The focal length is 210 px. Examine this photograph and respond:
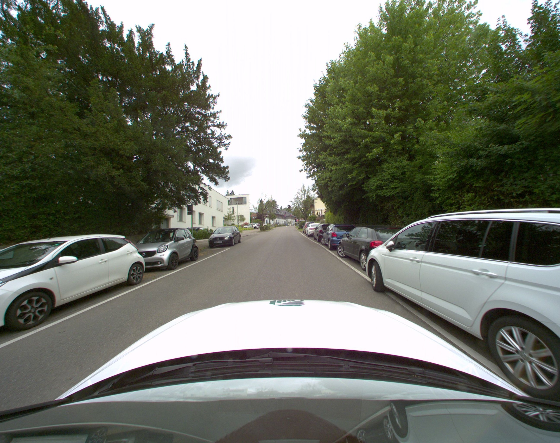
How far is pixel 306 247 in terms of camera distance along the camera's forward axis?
40.8 ft

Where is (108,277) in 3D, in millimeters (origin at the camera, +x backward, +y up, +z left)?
(-4933, -1324, 4120)

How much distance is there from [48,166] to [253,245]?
32.3ft

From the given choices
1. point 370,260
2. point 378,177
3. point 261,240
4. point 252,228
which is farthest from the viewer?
point 252,228

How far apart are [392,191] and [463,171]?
401 centimetres

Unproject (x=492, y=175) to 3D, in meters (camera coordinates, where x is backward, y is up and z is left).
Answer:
(-5.94, 1.25, -5.90)

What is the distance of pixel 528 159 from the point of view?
4.77 metres

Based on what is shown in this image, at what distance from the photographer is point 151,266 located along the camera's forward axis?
726 cm

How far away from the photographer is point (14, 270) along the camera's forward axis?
337 centimetres

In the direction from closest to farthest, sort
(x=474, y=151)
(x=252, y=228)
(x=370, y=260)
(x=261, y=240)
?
(x=370, y=260), (x=474, y=151), (x=261, y=240), (x=252, y=228)

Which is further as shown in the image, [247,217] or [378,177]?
[247,217]

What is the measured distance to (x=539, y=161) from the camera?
4.62m

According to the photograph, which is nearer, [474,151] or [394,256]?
[394,256]

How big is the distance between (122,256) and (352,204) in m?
16.4

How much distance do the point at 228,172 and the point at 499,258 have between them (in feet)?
49.8

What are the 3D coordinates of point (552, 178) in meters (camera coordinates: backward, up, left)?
(-4.52, 0.89, -5.81)

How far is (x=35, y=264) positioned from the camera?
141 inches

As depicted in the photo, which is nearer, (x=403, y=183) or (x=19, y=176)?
(x=19, y=176)

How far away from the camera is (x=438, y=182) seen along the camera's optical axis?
811 centimetres

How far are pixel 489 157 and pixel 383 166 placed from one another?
218 inches

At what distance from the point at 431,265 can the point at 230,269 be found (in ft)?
18.8

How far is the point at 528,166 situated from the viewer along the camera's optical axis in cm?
496

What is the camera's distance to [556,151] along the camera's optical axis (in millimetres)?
4309
